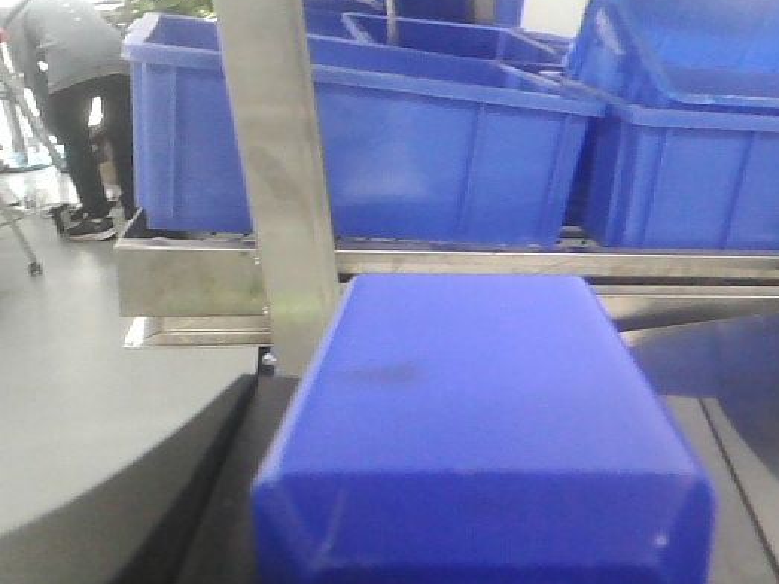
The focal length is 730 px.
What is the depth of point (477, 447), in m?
0.072
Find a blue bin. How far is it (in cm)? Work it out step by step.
Position in the image: (478, 480)
Opposite edges: (259, 472), (703, 472)
Size in pixels = 703 - 259 = 444 px
Actual size: about 4.1 cm
Distance = focal length * actual size / size in pixels = 730 * 4.1 / 444 = 6.7 cm
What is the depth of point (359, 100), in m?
0.706
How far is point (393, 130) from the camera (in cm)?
73.1
